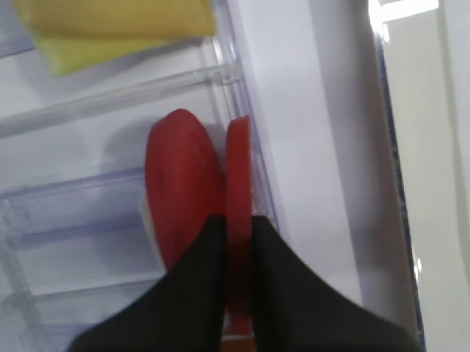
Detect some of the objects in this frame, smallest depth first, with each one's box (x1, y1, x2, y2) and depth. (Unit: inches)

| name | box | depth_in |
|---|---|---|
| red plastic object | [226, 117, 252, 335] | 4.1 |
| yellow packet | [35, 35, 168, 76] | 4.1 |
| red plastic object | [145, 109, 225, 270] | 4.9 |
| clear plastic organizer tray | [0, 0, 34, 58] | 7.5 |
| clear plastic organizer tray | [0, 0, 275, 352] | 8.6 |

